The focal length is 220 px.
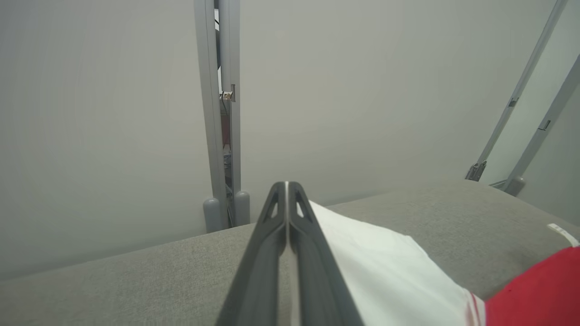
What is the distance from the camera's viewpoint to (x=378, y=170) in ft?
2.289

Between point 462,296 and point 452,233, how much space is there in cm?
11.2

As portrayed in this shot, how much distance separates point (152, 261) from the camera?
9.21 inches

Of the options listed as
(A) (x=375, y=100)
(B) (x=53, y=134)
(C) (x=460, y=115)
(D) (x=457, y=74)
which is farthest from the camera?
(C) (x=460, y=115)

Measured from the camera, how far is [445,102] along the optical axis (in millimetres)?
658

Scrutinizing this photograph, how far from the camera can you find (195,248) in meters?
0.254

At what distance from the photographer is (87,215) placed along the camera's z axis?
1.392 ft

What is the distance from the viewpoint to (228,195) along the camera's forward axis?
55.1 centimetres

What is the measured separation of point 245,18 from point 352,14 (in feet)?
0.715

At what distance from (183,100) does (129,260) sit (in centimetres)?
27.7

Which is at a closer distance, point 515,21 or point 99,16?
point 99,16

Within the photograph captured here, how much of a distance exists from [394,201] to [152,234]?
516 mm

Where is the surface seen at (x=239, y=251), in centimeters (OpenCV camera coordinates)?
(-5.7, 9.2, 25.3)

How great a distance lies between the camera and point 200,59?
378 millimetres

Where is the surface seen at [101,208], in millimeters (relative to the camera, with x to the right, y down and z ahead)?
(-373, 73, 428)

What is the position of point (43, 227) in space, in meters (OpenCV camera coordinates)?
(-0.473, 0.107, 0.400)

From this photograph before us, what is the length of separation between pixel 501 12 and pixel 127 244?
1.132 m

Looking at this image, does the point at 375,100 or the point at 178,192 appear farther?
the point at 375,100

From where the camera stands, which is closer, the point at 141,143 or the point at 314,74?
the point at 141,143

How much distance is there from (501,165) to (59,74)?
1.450 metres

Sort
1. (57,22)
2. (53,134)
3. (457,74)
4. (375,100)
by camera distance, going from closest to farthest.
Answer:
(57,22)
(53,134)
(375,100)
(457,74)

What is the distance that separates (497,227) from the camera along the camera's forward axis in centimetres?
32.8

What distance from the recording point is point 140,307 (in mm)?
186
